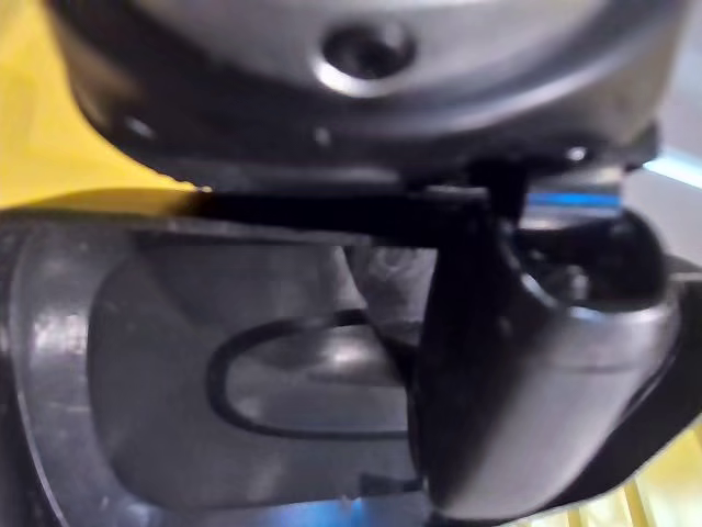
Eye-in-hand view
Find out if pixel (100,273) is farther than 8 inches from the camera

no

Could you check which is nearer to the camera, pixel (44,434) or pixel (76,125)? Answer in a sentence.

The nearer one is pixel (44,434).

What's the depth to pixel (441,407)? Tell me briefly.

Roughly 2.5 inches from the viewpoint.

Work out which of pixel (67,250) and pixel (230,363) is closer to the camera. Answer in a sentence.

That's pixel (67,250).

How far back from the lens is pixel (610,300)? Tell me briefly.

Estimated at 1.6 inches.

